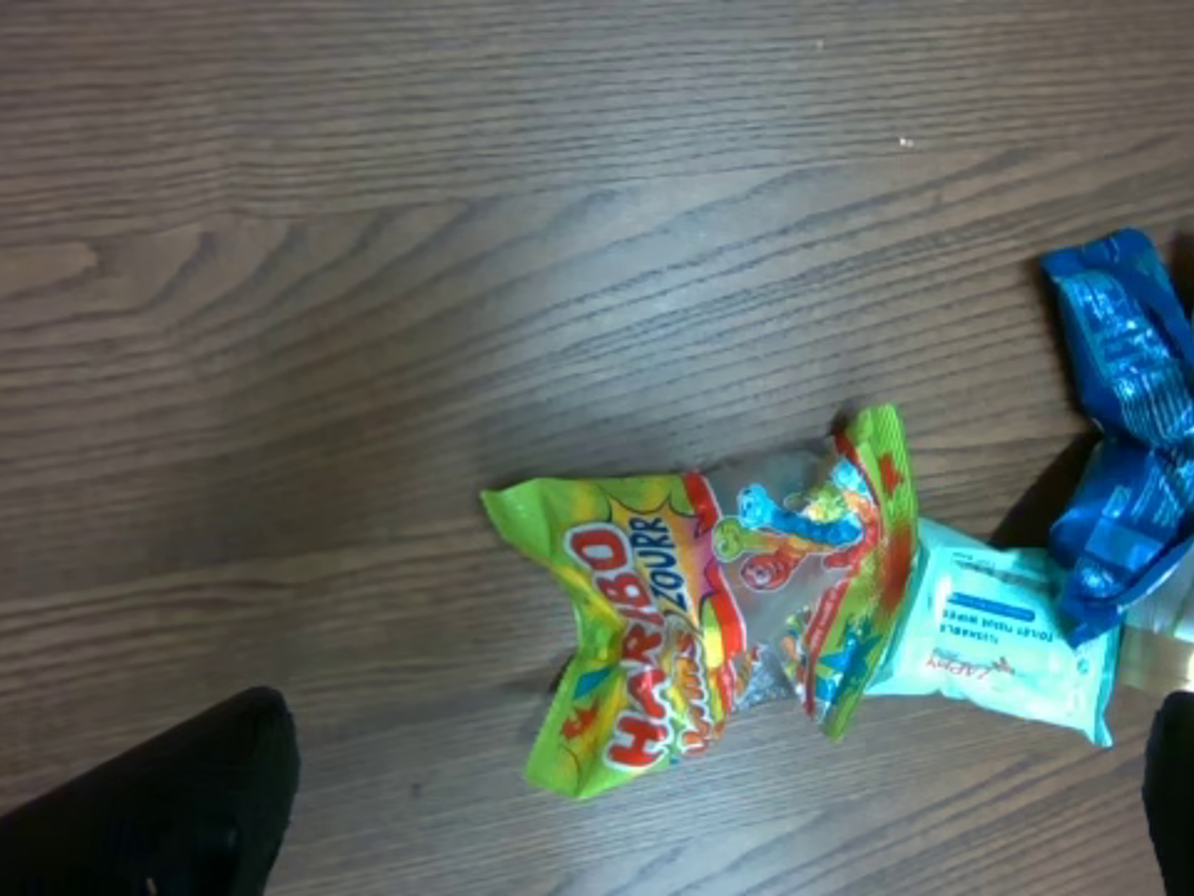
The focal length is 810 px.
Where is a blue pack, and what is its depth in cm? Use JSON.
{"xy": [1157, 481], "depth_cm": 33.3}
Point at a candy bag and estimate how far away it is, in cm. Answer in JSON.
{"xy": [981, 650], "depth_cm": 33.9}
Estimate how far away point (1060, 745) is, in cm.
39.5
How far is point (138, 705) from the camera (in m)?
0.307
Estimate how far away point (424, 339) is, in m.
0.312
